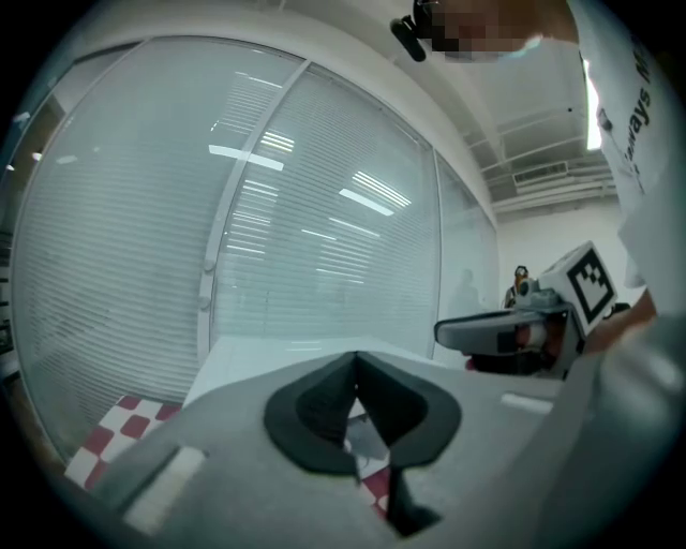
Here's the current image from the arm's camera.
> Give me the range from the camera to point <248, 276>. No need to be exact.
43 cm.
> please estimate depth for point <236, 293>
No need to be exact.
41 cm.
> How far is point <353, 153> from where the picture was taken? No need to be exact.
69 cm.
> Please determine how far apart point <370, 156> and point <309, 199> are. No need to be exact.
50 cm.
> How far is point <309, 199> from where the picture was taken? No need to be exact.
55 cm.
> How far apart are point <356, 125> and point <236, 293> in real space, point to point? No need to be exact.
102 cm.
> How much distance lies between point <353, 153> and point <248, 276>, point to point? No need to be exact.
73 cm.
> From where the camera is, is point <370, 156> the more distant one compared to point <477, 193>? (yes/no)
No.
